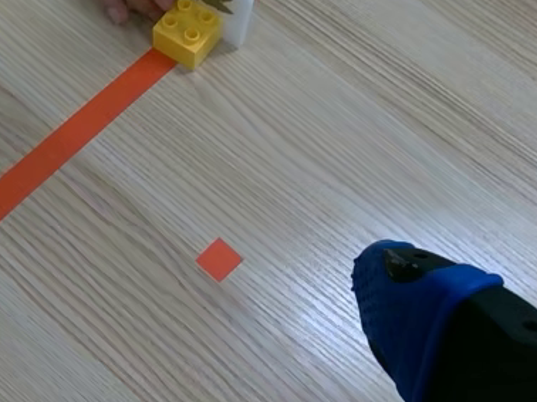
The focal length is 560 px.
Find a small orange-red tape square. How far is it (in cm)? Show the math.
Pixel: (218, 259)
Opposite edges: (207, 248), (231, 272)
Size in pixels = √((231 - 207)² + (272 - 248)²) = 34 px
Actual size ≈ 1.9 cm
Distance from the camera = focal length × actual size / size in pixels = 560 × 1.9 / 34 = 31.3 cm
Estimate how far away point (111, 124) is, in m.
0.337
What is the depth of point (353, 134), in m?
0.349
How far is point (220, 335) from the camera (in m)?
0.301
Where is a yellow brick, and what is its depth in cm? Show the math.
Pixel: (186, 34)
Opposite edges: (170, 57), (204, 6)
Size in pixels = √((204 - 170)² + (57 - 6)²) = 61 px
Actual size ≈ 3.7 cm
Distance from the camera = focal length × actual size / size in pixels = 560 × 3.7 / 61 = 34.0 cm
